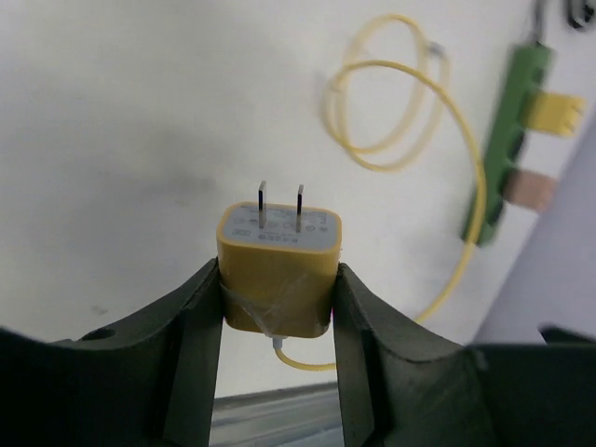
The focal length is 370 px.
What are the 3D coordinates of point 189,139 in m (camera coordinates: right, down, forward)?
(-0.065, -0.053, 0.221)

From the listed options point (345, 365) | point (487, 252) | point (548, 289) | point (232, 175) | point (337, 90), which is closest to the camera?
point (345, 365)

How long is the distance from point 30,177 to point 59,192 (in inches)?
0.56

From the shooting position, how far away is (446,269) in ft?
1.715

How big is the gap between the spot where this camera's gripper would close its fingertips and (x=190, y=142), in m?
0.116

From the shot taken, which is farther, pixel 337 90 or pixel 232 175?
pixel 337 90

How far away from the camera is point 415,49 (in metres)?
0.314

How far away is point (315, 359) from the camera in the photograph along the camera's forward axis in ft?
1.311

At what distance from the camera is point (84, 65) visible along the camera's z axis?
0.576 ft

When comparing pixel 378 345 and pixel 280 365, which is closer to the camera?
pixel 378 345

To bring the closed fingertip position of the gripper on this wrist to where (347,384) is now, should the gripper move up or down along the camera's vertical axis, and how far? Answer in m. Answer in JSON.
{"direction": "down", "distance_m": 0.026}

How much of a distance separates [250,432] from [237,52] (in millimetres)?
354

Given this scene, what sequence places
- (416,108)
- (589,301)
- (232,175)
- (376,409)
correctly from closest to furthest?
1. (376,409)
2. (232,175)
3. (416,108)
4. (589,301)

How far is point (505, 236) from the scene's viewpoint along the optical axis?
0.621m

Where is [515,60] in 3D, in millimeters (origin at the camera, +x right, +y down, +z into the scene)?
(245, -185, 403)

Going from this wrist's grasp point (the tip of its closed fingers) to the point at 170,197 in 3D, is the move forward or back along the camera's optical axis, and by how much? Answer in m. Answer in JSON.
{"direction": "forward", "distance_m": 0.078}

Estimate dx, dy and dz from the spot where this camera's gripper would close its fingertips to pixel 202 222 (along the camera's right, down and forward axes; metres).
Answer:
(-0.058, -0.020, 0.099)

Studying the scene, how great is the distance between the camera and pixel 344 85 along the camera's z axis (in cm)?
28.0

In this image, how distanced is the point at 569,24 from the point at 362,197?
0.397 meters

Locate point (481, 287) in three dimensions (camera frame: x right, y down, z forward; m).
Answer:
(0.330, 0.109, 0.644)

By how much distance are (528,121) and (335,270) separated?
1.324ft

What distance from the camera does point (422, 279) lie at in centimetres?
48.6

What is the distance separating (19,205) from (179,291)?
0.132 metres

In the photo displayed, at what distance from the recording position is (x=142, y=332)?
75 millimetres

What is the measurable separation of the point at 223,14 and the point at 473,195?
0.398m

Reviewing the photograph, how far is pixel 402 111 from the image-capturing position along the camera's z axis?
333 millimetres

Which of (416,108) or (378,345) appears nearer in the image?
(378,345)
